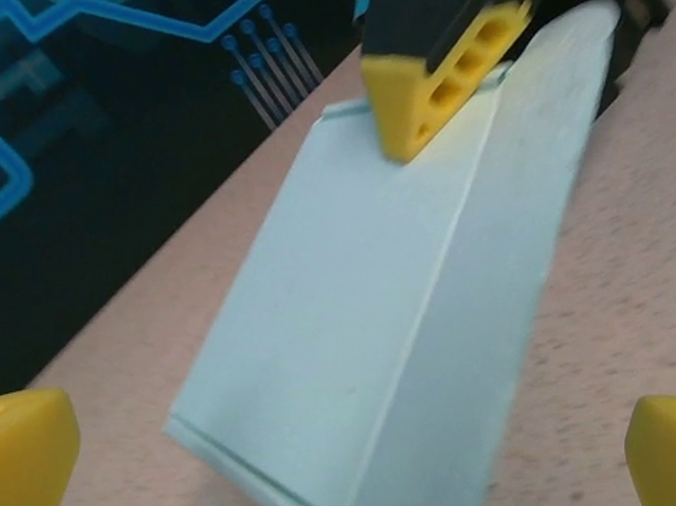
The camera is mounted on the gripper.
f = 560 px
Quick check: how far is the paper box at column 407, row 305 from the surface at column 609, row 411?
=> 14.8 cm.
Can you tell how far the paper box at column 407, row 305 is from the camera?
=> 16.8 cm.
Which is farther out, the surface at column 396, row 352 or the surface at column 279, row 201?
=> The surface at column 279, row 201.
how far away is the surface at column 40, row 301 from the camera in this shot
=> 56.7 cm.
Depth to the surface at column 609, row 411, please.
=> 25.8 cm.
